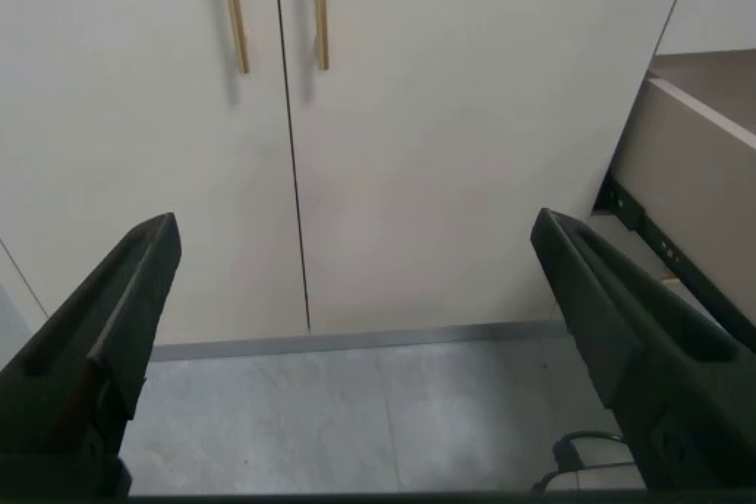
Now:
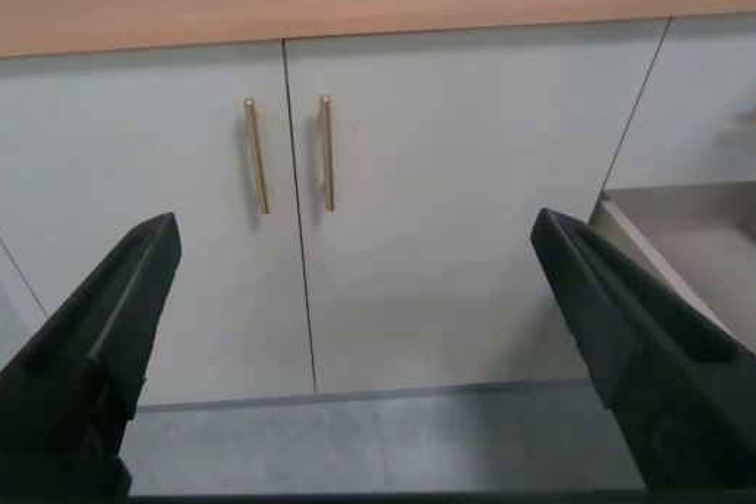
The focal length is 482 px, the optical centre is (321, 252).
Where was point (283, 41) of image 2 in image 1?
out of view
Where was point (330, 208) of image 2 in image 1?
[323, 70]
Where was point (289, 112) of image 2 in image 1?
out of view
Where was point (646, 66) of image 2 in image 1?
out of view
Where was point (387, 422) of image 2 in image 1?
[391, 371]
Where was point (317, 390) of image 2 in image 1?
[311, 330]
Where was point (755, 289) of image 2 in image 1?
out of view
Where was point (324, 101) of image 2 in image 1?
out of view
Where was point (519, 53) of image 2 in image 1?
out of view
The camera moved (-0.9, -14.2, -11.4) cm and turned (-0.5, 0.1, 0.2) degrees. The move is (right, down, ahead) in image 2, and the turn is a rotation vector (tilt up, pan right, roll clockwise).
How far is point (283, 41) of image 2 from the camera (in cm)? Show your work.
Match in image 1: out of view, so can't triangulate
Depth ≈ 50.3 cm
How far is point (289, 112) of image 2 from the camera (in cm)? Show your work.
Match in image 1: out of view, so can't triangulate
Depth ≈ 55.4 cm
